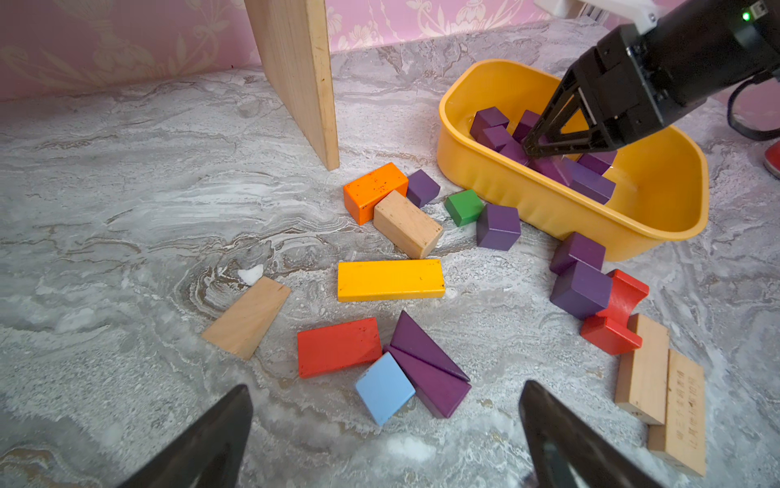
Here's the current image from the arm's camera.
(1) Switching this landscape shot to portrait by rotating it 90 degrees to the right, is the green block seen at [464, 205] below or above the red block seen at [610, 336]?
Solution: Above
(2) After rotating this photo by 180 degrees, is the red block seen at [610, 336] to the left or right of the green block seen at [464, 205]?
Solution: Left
